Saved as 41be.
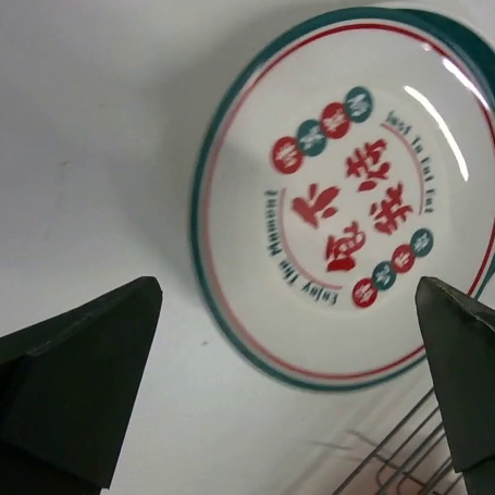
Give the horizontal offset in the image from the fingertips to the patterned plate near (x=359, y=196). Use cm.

right: 3.9 cm

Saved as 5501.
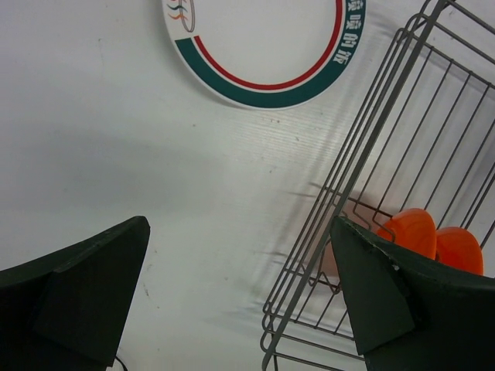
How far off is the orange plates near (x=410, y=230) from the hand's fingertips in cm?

21.8 cm

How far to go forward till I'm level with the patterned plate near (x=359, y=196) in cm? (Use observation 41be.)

9.0 cm

